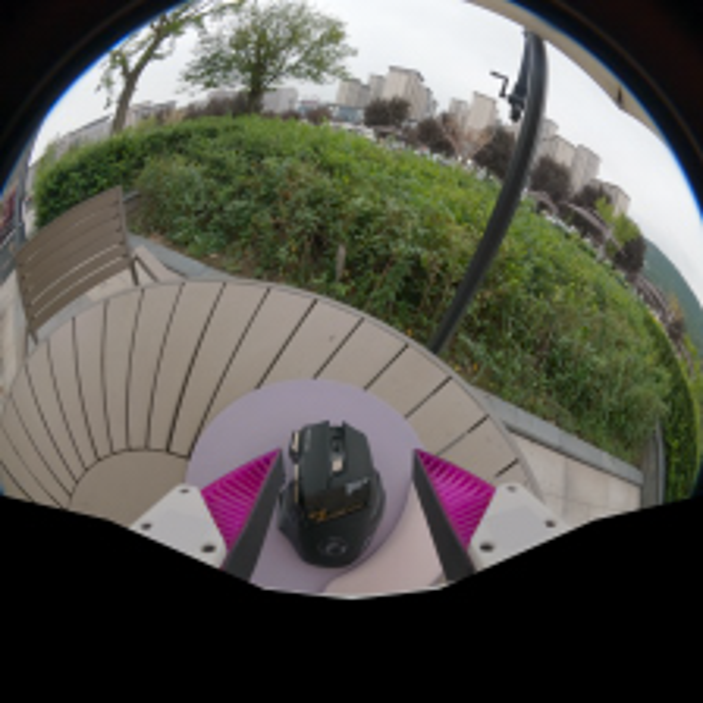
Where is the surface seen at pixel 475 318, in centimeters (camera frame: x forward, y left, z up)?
(142.5, -69.2, 17.9)

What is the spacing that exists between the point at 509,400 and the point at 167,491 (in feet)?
5.60

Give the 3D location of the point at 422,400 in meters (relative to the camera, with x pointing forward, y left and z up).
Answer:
(0.309, -0.081, -0.058)

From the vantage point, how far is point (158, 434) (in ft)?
0.67

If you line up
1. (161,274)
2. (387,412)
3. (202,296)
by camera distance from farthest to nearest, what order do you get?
(161,274) → (202,296) → (387,412)

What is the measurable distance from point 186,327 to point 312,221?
1.40 metres

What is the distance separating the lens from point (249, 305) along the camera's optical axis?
35.6 cm

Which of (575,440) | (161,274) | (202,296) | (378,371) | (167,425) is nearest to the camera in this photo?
(167,425)

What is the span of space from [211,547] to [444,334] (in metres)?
0.82

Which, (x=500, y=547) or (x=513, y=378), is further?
(x=513, y=378)

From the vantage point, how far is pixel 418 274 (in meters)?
1.38

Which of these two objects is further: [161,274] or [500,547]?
[161,274]

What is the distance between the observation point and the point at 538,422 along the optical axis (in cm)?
135.5

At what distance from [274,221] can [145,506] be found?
5.660 ft

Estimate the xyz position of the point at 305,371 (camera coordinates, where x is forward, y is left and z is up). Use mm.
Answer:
(300, 51, -24)

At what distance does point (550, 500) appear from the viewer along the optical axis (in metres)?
0.99

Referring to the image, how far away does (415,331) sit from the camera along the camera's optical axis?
1.50 meters

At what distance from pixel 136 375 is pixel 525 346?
69.98 inches

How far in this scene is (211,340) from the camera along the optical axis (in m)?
0.30

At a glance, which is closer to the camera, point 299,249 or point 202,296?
point 202,296

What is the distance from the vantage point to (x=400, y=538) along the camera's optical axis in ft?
0.59

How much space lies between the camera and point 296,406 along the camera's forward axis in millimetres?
264

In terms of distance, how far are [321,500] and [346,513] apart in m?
0.02
